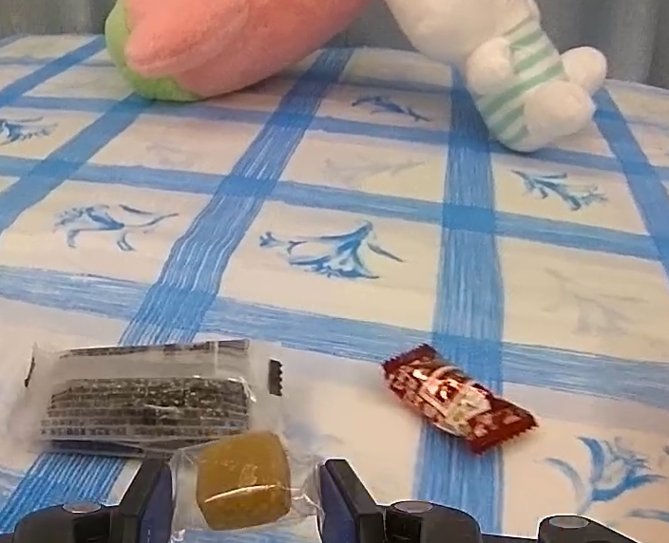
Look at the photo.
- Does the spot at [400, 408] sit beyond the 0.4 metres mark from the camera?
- no
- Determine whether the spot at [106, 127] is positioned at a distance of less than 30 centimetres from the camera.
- no
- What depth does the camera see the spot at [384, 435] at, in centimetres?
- 22.9 centimetres
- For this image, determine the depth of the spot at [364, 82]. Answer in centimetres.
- 54.1 centimetres
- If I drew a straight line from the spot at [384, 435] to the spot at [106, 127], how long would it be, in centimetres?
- 30.5 centimetres
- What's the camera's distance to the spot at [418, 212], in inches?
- 14.1 inches
